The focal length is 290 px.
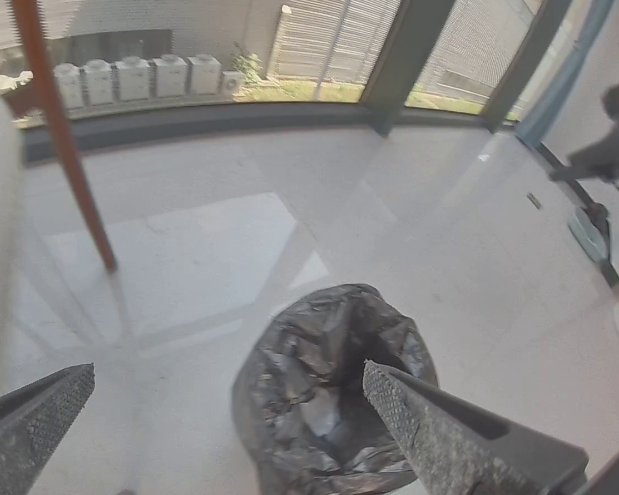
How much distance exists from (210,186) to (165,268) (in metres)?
0.259

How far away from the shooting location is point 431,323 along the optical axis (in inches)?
28.64

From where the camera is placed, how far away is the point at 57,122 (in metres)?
0.186

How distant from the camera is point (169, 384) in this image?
41.3 cm

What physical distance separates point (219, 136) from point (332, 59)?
50.5 cm

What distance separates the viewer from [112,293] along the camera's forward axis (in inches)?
17.56

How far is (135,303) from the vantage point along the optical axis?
1.504ft

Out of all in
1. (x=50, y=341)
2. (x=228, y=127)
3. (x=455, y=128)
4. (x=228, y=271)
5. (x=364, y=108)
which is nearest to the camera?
(x=50, y=341)

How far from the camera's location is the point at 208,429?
40.1 cm

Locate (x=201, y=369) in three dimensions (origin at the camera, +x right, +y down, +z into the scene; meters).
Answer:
(-0.175, 0.216, 0.453)

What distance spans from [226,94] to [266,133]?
0.597ft

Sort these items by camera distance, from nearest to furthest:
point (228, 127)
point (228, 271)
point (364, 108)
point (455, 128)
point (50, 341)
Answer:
point (50, 341) < point (228, 271) < point (228, 127) < point (364, 108) < point (455, 128)

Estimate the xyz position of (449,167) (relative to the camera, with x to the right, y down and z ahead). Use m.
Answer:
(0.628, -0.333, 1.241)

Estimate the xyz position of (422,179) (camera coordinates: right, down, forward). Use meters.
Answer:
(0.429, -0.242, 1.076)

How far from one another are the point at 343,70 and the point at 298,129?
0.314 m

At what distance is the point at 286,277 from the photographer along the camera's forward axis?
0.631m

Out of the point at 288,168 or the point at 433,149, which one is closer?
the point at 288,168

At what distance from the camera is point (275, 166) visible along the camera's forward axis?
2.673 ft

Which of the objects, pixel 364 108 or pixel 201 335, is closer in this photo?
pixel 201 335

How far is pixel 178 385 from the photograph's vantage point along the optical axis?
0.418m

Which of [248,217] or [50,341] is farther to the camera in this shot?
[248,217]

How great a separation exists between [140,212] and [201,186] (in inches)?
6.75

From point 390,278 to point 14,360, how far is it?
821 millimetres
